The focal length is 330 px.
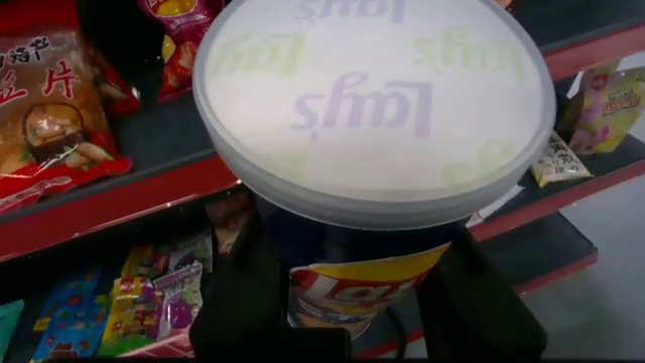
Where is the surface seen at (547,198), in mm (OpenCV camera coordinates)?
(524, 22, 779)

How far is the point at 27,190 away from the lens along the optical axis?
0.36 meters

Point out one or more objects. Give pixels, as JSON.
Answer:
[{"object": "can", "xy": [373, 91]}]

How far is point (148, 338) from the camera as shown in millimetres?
649

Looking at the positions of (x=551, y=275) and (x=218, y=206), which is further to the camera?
(x=551, y=275)

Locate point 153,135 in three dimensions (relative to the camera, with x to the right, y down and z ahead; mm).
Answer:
(-222, -69, 423)

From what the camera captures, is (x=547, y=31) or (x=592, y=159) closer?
(x=547, y=31)

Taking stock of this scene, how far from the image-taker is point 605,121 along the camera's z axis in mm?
795

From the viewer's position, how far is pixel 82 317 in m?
0.70

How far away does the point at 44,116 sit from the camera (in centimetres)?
36.8

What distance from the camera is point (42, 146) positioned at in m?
0.36

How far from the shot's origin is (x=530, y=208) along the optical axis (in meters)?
0.77

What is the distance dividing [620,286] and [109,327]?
4.973ft

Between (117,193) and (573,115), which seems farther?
(573,115)

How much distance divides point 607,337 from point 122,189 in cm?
137.4

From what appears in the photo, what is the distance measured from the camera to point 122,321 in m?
0.68

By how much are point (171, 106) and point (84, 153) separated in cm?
14.3

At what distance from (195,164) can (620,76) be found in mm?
936
